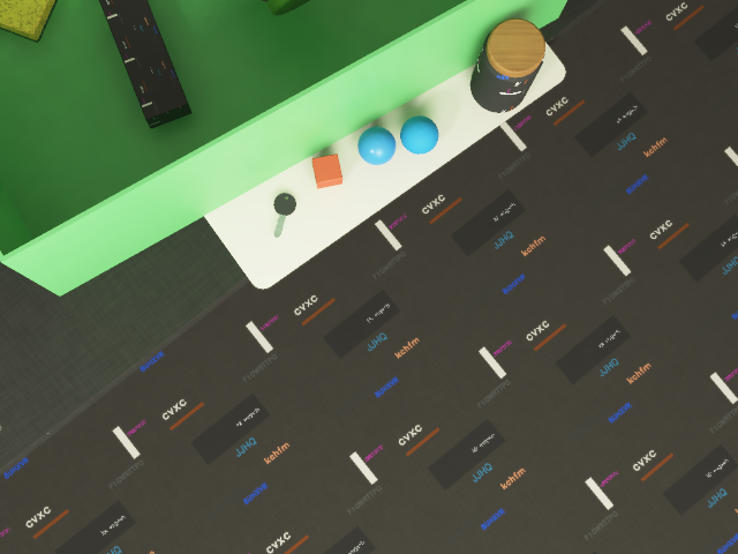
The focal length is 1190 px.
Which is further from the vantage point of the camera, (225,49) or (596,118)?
(596,118)

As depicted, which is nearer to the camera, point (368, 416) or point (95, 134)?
point (95, 134)

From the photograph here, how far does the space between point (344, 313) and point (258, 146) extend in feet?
3.44

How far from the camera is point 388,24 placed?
126.9 centimetres

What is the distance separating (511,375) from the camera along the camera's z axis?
212.6 cm

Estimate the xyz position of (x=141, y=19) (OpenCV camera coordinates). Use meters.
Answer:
(-0.234, -0.264, 1.225)

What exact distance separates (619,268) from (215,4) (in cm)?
112.1

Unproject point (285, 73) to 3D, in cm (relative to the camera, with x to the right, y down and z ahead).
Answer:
(-8.8, -21.4, 125.7)

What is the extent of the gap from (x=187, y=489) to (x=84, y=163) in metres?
0.97

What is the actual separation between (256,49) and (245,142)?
22.9 centimetres

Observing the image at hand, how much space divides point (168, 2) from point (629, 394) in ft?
3.95

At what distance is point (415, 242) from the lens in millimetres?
2155

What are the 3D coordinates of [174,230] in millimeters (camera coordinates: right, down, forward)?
(-199, -48, 1224)

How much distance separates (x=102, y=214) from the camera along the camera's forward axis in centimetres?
103.0

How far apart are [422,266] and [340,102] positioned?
105.1 centimetres

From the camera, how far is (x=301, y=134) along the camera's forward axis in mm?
1146

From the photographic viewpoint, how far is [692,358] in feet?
7.03

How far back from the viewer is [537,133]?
219.2 centimetres

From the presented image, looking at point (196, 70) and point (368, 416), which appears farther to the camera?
point (368, 416)

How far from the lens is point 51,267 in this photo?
1098 mm

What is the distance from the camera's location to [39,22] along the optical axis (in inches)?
48.54
